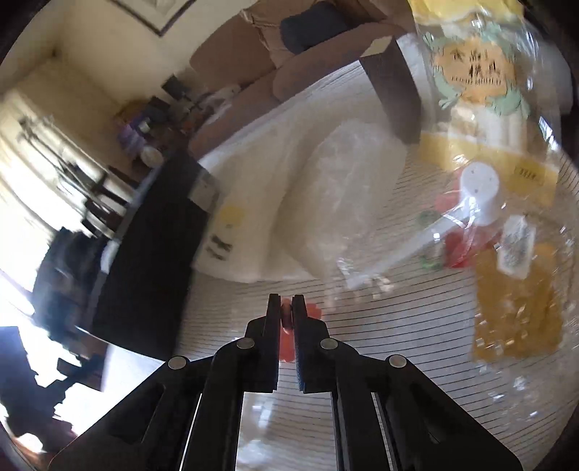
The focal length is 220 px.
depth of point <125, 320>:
194 millimeters
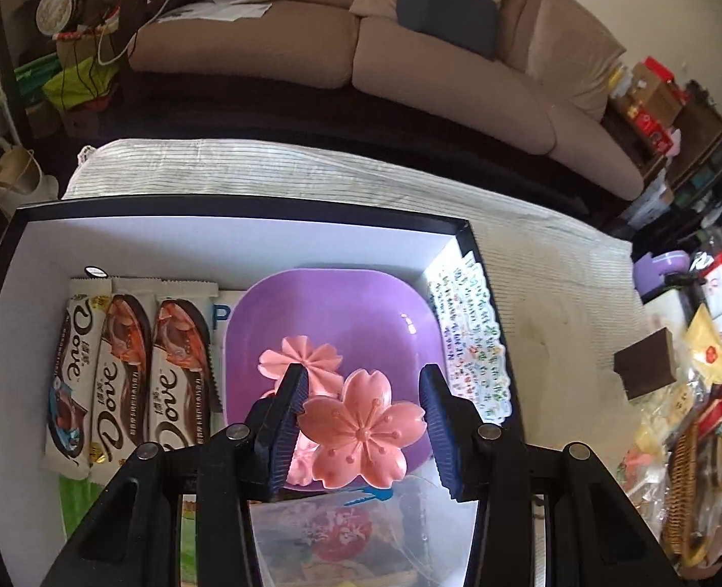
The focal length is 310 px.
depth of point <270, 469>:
65 millimeters
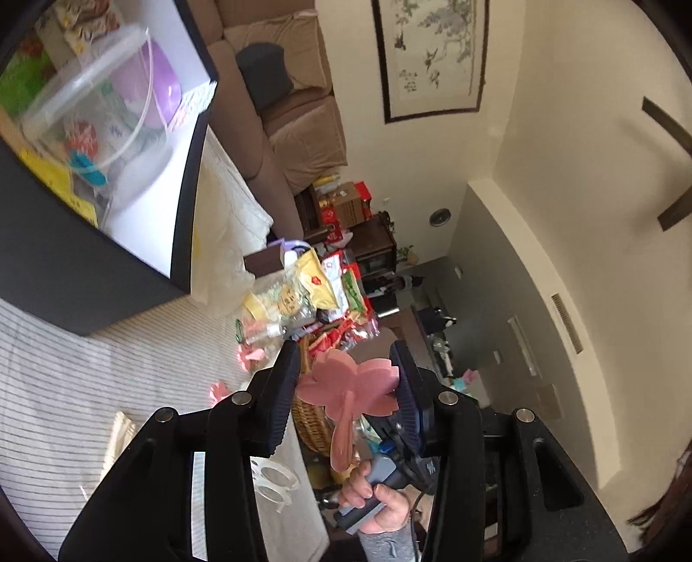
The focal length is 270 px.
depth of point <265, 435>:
63 millimeters
